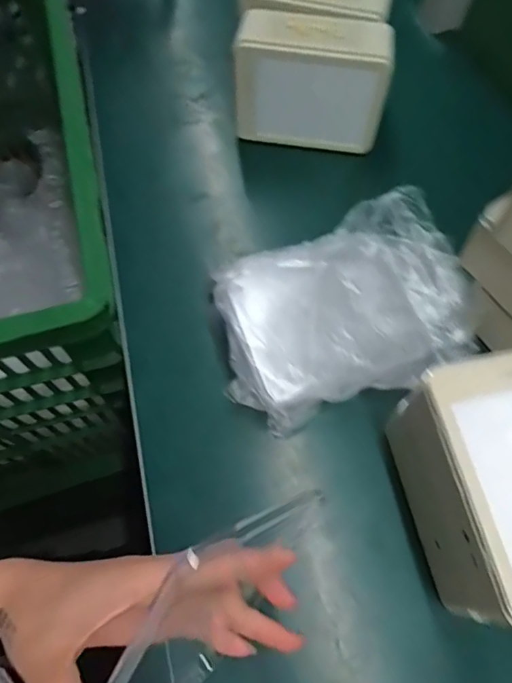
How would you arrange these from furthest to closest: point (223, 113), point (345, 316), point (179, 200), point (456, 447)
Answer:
point (223, 113)
point (179, 200)
point (345, 316)
point (456, 447)

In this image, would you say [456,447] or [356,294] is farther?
[356,294]

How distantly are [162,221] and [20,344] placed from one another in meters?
0.184

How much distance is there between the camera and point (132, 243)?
1.520ft

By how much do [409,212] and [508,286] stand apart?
128 mm

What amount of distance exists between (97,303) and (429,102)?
460mm

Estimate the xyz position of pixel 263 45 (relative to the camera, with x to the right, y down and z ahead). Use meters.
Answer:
(0.006, -0.254, 0.434)

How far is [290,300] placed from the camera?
0.398 m

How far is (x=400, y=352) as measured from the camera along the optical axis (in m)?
0.399

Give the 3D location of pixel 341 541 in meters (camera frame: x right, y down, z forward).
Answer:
(0.062, 0.143, 0.362)

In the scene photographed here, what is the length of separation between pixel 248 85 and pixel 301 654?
1.550 ft

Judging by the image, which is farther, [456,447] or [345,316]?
[345,316]

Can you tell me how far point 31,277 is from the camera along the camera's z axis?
0.577m

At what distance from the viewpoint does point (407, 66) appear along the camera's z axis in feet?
1.994

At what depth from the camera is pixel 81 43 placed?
1.594 ft

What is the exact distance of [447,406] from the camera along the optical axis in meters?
0.296

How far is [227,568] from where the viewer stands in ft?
0.861

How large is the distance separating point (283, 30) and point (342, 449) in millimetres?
367

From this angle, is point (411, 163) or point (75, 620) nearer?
point (75, 620)

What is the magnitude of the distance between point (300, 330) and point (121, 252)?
186 millimetres

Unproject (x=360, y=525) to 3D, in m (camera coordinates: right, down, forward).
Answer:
(0.076, 0.133, 0.366)

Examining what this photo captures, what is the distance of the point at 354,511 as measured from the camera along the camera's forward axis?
36.9 cm

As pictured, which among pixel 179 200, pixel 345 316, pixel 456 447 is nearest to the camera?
pixel 456 447
